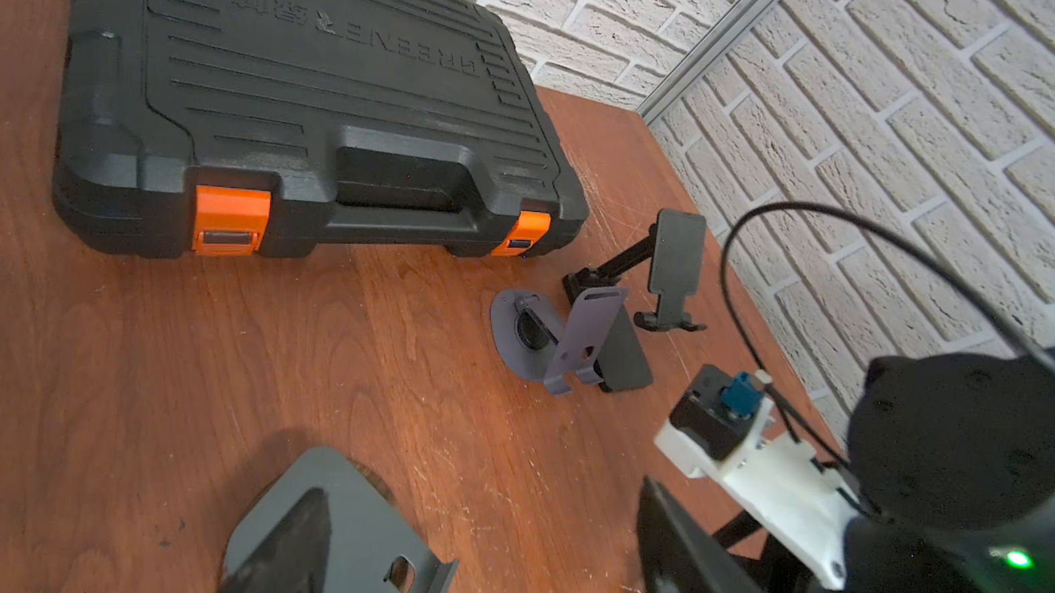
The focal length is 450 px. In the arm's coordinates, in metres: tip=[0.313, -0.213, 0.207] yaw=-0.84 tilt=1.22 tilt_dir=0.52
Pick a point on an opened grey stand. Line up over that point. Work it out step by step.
Opened grey stand: pixel (586, 343)
Where the gripper would land: (289, 585)
Offset right in the image ≈ 0.176 m
Offset up in the image ≈ 0.150 m
Image right, in the arm's axes = (cos(yaw), sin(yaw)) = (cos(-0.84), sin(-0.84)) = (0.667, -0.745)
Image up, in the arm's axes = (-sin(yaw), cos(yaw)) = (0.745, 0.667)
Move = offset right × image right + offset up × image up = 0.176 × (0.667, -0.745) + 0.150 × (0.745, 0.667) = (0.229, -0.031) m
Target = tip + move = (0.313, -0.213) + (0.229, -0.031) = (0.542, -0.244) m
Length of the move = √(0.229² + (-0.031)²) = 0.231 m
Lined up to begin with (within 0.02 m)? 0.231 ≥ 0.02, so no
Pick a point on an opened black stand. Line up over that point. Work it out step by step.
Opened black stand: pixel (676, 256)
Where the gripper would land: (289, 585)
Offset right in the image ≈ 0.239 m
Offset up in the image ≈ 0.218 m
Image right, in the arm's axes = (cos(yaw), sin(yaw)) = (cos(-0.84), sin(-0.84)) = (0.667, -0.745)
Image up, in the arm's axes = (-sin(yaw), cos(yaw)) = (0.745, 0.667)
Move = offset right × image right + offset up × image up = 0.239 × (0.667, -0.745) + 0.218 × (0.745, 0.667) = (0.322, -0.033) m
Target = tip + move = (0.313, -0.213) + (0.322, -0.033) = (0.635, -0.246) m
Length of the move = √(0.322² + (-0.033)²) = 0.324 m
Lined up to begin with (within 0.02 m)? 0.324 ≥ 0.02, so no
